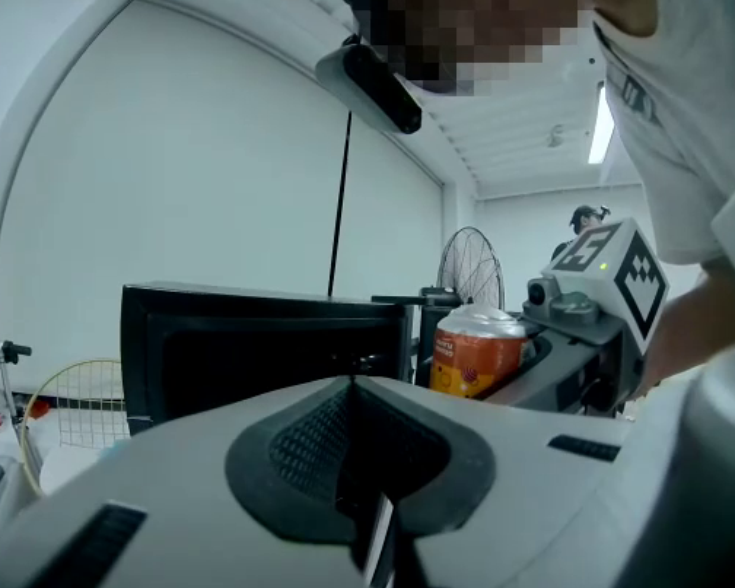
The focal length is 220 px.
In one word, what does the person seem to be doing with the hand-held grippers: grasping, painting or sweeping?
Grasping
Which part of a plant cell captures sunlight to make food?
The chloroplast
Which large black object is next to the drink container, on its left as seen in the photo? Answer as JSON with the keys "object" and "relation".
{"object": "black box-like object with a dark front", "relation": "next to"}
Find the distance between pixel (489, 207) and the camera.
Roughly 305 cm.
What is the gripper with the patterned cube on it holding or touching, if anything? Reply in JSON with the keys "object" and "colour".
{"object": "can", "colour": "orange"}
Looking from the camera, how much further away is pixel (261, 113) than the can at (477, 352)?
Roughly 80 cm.
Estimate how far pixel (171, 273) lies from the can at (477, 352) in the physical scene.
Roughly 112 cm.
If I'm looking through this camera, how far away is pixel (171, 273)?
Roughly 75 cm.
